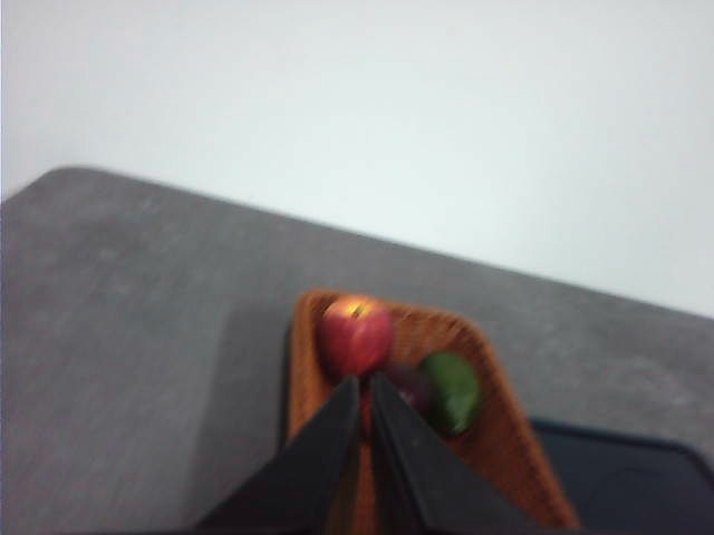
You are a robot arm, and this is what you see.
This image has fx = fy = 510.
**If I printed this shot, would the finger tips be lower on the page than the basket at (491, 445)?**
no

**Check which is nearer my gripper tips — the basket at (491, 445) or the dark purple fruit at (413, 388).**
the dark purple fruit

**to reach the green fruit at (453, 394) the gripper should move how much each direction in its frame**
2.8 inches to the right, 6.9 inches down, 10.0 inches forward

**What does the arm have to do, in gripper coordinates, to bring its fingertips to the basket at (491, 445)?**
4.0 inches to the right, 8.3 inches down, 9.2 inches forward

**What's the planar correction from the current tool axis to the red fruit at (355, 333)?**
0.4 inches to the left, 5.2 inches down

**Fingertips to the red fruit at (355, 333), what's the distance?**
12.1 inches

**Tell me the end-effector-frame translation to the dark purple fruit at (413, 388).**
1.4 inches to the right, 6.2 inches down, 9.3 inches forward

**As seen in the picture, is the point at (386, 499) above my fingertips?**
no

